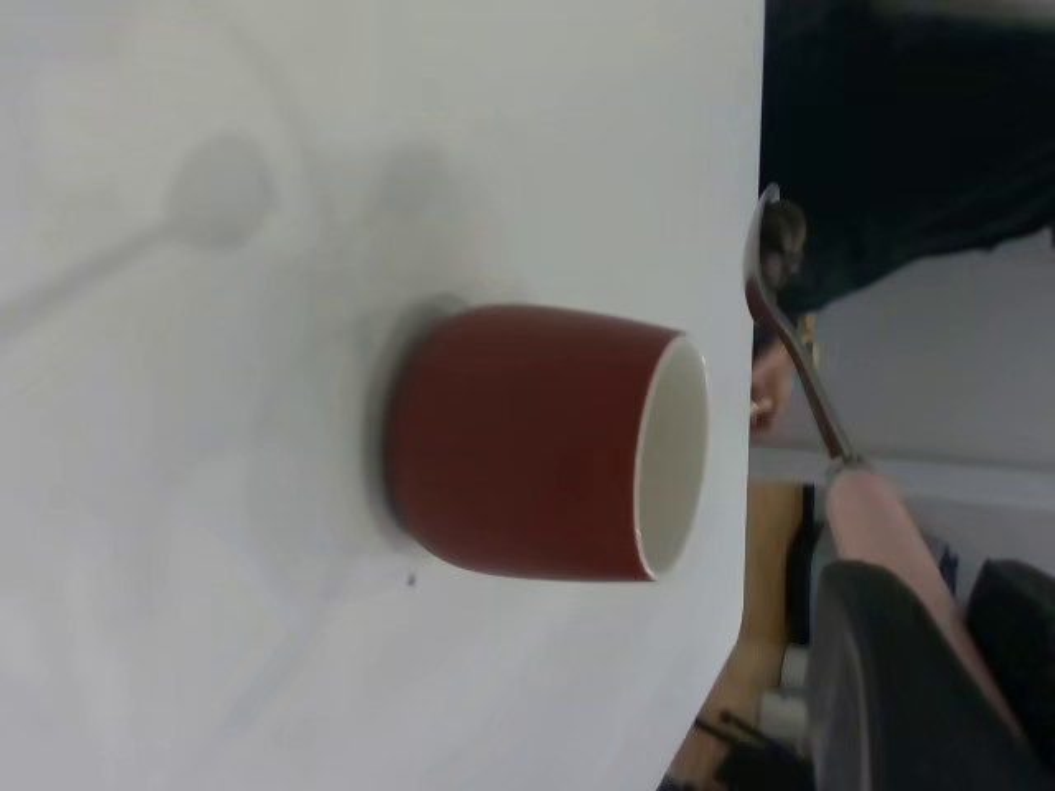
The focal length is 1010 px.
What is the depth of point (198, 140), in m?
0.248
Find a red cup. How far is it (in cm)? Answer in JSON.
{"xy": [548, 429], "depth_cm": 29.5}
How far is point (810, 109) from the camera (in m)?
1.021
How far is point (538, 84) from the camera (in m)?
0.417
